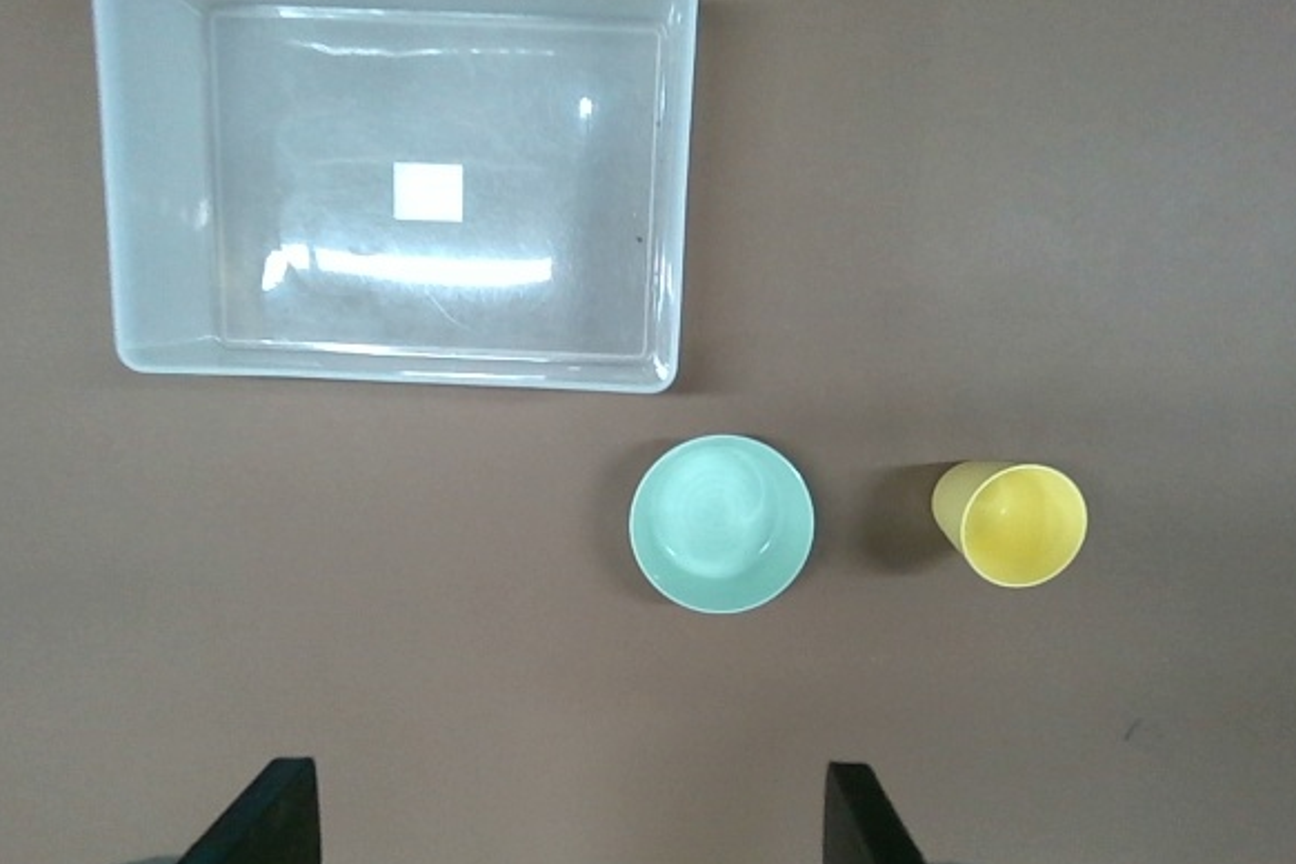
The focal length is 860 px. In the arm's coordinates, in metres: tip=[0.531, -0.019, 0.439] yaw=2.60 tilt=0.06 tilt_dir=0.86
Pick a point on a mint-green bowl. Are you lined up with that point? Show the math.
Mint-green bowl: at (723, 514)
Going straight down, the gripper lands at: (616, 487)
Error right in the picture ≈ 0.074 m
Error up in the picture ≈ -0.021 m
Picture right, in the arm's axes = (cos(yaw), sin(yaw)) = (cos(2.60), sin(2.60)) = (-0.857, 0.516)
Picture up, in the arm's axes = (-sin(yaw), cos(yaw)) = (-0.516, -0.857)
Move = error right × picture right + error up × picture up = 0.074 × (-0.857, 0.516) + (-0.021) × (-0.516, -0.857) = (-0.053, 0.056) m
New position = tip + move = (0.531, -0.019) + (-0.053, 0.056) = (0.478, 0.037) m
Length of the move = √((-0.053)² + 0.056²) = 0.077 m
Lined up (within 0.02 m)? 0.077 ≥ 0.02, so no
